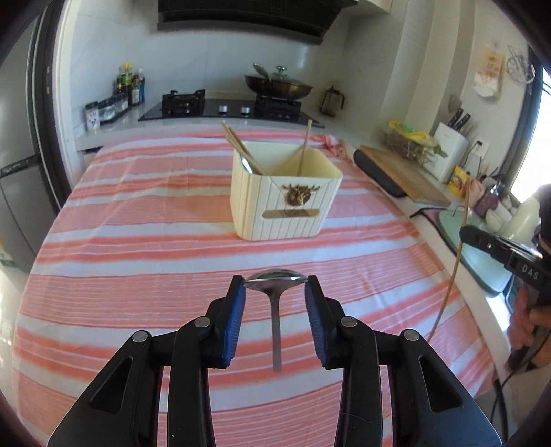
How far away from the viewer does the point at (256, 119) sit, in cm? Answer: 73.0 cm
How far away from the viewer does the striped cloth located at (138, 248) sit, in cm? Answer: 28.9 cm
How far away from the viewer does the holder located at (286, 193) sit, in cm? Answer: 29.8 cm
How far away from the viewer does the point at (142, 149) sit, in cm? Answer: 53.0 cm
How far away from the viewer does the spoon located at (276, 279) sit, in cm? Answer: 12.4 cm
How far away from the viewer does the point at (380, 84) sit, in cm? Answer: 73.6 cm
What's the front-to-back distance from the point at (456, 215) to the point at (262, 63), relative to the camera, in cm? Answer: 48.5 cm
